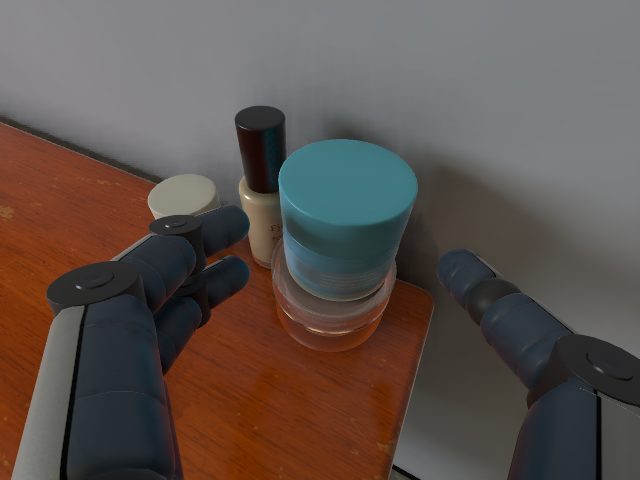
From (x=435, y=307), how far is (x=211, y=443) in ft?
0.61

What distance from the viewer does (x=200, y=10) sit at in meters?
0.17

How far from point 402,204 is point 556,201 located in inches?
3.61

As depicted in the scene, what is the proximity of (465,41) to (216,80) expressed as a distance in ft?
0.48

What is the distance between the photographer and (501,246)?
0.607 ft

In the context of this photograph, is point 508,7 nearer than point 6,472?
Yes

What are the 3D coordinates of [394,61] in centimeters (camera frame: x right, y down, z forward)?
(3.5, -8.3, 14.3)

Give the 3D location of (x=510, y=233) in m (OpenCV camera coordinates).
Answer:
(0.109, -0.004, 0.176)

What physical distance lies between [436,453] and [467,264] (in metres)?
0.55

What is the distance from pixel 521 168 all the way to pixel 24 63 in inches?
16.02

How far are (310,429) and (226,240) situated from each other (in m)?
0.11

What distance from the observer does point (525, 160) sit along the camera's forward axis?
14.7 centimetres

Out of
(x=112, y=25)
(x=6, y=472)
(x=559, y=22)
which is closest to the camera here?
(x=559, y=22)

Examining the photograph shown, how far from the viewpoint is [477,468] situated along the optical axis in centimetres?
47.1

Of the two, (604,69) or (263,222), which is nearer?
(604,69)

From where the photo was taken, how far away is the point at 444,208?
185mm

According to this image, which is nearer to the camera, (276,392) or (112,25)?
(276,392)

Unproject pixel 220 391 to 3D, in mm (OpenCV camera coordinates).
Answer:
(-55, 84, 170)

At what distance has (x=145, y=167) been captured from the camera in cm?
30.6

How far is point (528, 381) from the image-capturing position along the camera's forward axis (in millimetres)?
80

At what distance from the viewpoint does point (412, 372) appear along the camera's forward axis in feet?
0.59

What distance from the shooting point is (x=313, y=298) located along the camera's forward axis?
157 millimetres

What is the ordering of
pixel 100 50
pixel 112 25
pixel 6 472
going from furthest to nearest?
1. pixel 100 50
2. pixel 112 25
3. pixel 6 472
